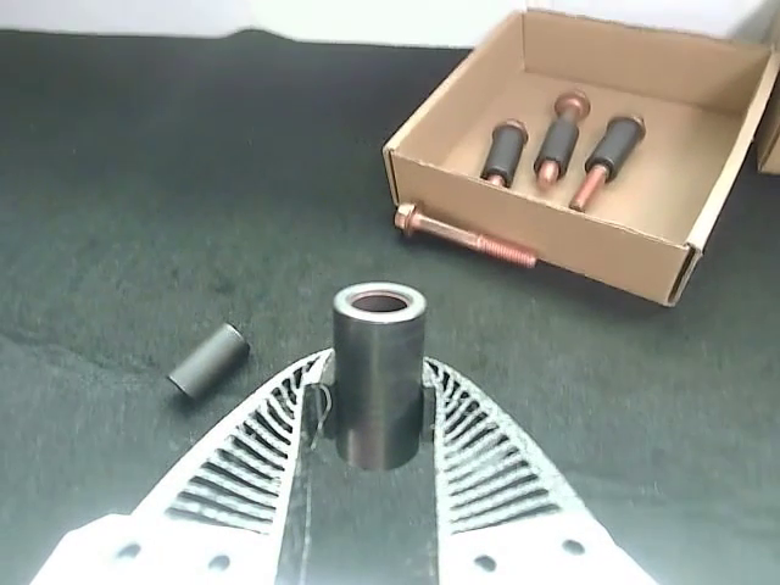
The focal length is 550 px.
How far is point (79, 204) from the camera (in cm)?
38.9
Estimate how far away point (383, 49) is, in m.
0.44
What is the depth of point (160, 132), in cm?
42.8
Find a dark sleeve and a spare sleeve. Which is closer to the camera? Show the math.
Dark sleeve: at (379, 372), depth ≈ 11.1 cm
Spare sleeve: at (207, 361), depth ≈ 27.0 cm
Compare the depths: 11.1 < 27.0
Closer to the camera: dark sleeve
